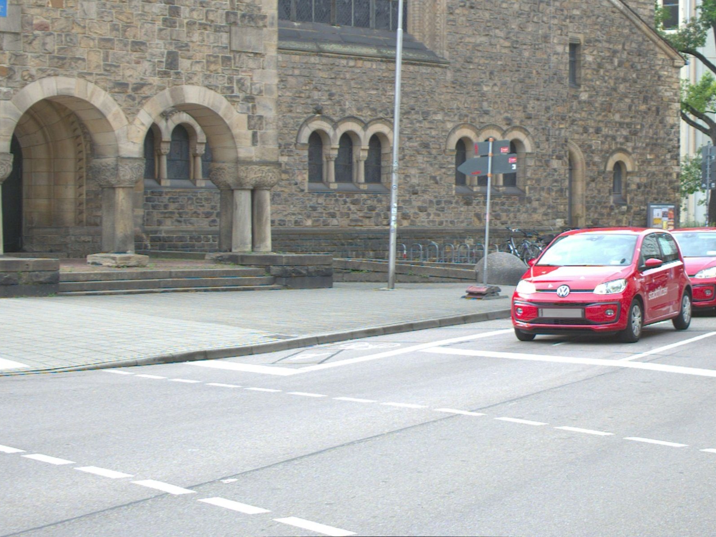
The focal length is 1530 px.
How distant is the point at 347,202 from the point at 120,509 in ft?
110

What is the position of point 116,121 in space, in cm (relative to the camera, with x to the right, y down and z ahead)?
(-462, -280, 2940)

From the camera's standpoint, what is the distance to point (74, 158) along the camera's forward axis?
114 feet

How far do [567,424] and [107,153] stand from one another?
2471 centimetres

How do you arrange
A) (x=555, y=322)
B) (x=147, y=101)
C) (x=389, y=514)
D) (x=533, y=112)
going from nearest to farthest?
1. (x=389, y=514)
2. (x=555, y=322)
3. (x=147, y=101)
4. (x=533, y=112)

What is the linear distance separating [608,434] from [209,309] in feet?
45.4

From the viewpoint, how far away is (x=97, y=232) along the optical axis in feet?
114

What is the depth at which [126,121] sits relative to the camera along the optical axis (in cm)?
2930

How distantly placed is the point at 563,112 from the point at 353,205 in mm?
8536

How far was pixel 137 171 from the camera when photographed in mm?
29409

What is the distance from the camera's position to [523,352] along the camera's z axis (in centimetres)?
1868

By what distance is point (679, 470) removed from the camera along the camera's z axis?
968 cm

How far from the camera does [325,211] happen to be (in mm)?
41086

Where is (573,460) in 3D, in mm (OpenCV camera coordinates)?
(1401, 1241, 9972)

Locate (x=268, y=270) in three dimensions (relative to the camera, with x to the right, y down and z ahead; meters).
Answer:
(-1.75, 0.04, 30.02)

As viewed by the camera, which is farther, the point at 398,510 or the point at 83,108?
the point at 83,108

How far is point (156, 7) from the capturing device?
29638mm

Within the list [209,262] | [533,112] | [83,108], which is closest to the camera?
[209,262]

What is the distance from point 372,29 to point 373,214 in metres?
5.17

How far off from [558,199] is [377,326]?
25284 mm

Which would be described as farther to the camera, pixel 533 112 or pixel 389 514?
pixel 533 112

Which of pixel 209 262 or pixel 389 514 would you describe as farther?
pixel 209 262

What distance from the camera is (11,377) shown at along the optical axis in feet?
54.6
